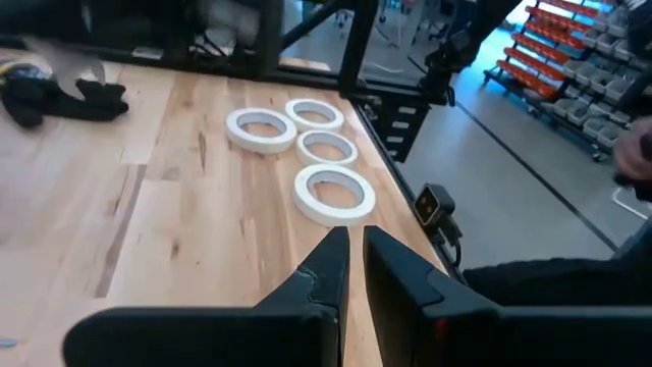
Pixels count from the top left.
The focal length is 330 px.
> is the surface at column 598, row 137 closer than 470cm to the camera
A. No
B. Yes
B. Yes
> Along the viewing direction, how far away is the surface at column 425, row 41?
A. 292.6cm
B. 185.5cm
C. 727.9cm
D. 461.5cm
D. 461.5cm
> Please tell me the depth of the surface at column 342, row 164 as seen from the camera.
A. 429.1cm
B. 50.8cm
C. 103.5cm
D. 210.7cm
B. 50.8cm
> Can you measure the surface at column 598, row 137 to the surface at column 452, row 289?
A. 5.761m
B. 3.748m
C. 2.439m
B. 3.748m
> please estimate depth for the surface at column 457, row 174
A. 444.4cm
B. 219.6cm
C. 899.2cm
B. 219.6cm
